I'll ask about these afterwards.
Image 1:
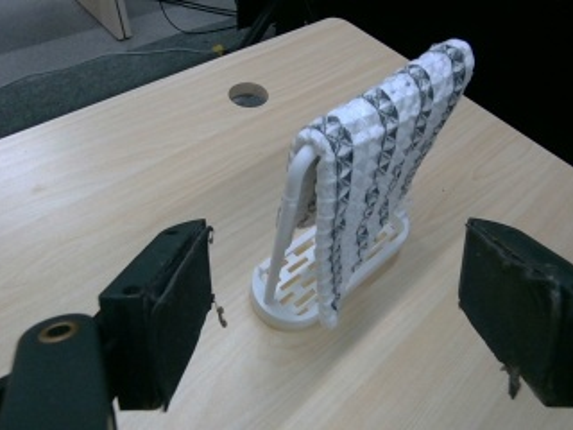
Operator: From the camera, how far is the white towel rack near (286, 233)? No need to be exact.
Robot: Looks like 0.21 metres.
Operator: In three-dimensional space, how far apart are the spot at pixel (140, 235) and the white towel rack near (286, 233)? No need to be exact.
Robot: About 0.19 metres, straight-line.
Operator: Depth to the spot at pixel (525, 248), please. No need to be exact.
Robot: 0.08 metres or so.
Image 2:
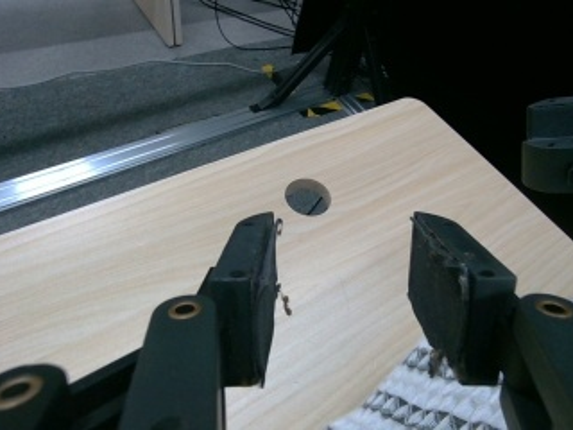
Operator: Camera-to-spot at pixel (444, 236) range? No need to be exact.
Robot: The depth is 0.09 metres.
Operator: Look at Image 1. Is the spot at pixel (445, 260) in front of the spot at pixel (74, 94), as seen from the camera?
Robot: yes
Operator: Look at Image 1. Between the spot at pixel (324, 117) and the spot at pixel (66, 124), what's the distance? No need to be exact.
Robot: They're about 0.36 metres apart.
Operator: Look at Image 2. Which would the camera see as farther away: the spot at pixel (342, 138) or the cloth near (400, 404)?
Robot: The spot at pixel (342, 138) is deeper.
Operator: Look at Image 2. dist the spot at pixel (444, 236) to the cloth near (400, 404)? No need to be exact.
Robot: About 0.25 metres, straight-line.
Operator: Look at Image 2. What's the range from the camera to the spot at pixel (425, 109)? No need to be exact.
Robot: Maybe 0.53 metres.
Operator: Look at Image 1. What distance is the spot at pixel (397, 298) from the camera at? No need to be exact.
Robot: 0.34 metres, roughly.
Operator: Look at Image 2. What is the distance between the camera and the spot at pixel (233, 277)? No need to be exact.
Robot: Its depth is about 0.07 metres.
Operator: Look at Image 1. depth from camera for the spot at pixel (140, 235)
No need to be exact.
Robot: Approximately 0.35 metres.
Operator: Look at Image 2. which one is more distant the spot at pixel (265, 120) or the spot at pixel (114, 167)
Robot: I'd go with the spot at pixel (265, 120).
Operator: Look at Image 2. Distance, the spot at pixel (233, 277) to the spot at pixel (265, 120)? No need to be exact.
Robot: Roughly 1.35 metres in a straight line.
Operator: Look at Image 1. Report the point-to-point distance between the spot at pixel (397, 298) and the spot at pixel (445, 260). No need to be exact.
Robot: It comes to 0.07 metres.
